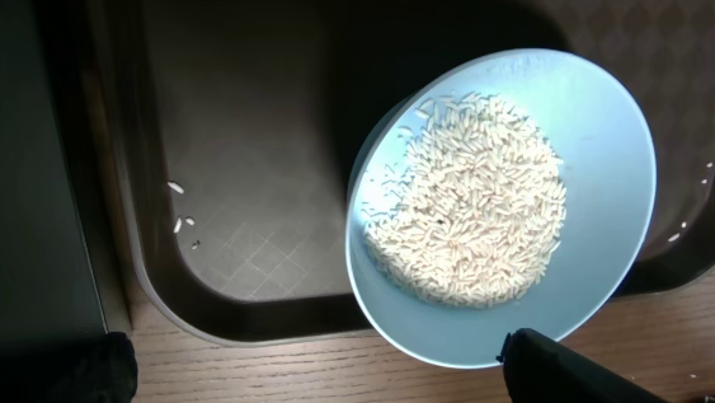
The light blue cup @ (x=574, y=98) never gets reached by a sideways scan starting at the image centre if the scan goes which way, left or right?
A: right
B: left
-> B
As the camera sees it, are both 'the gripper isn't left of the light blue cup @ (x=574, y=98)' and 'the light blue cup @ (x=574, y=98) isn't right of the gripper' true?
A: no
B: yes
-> A
